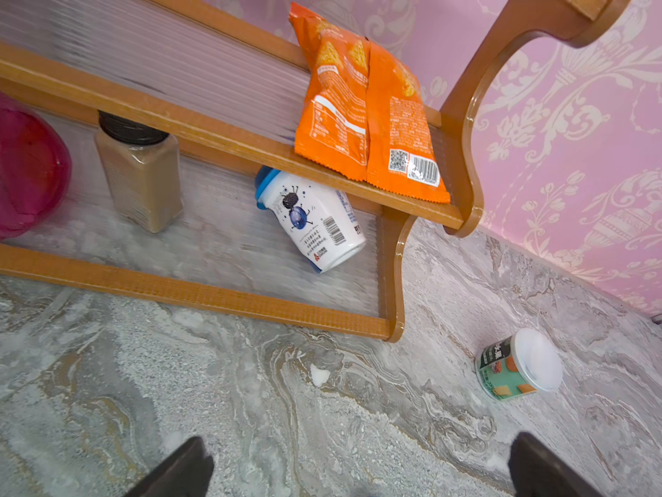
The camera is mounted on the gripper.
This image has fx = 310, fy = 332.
shift to point the gripper at the orange snack packet at column 403, row 168	Right: 3.2 centimeters / up: 4.7 centimeters
shift to point the gripper at the rack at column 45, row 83	Left: 16.7 centimeters / up: 9.8 centimeters
camera range to the rack	16.4 centimeters
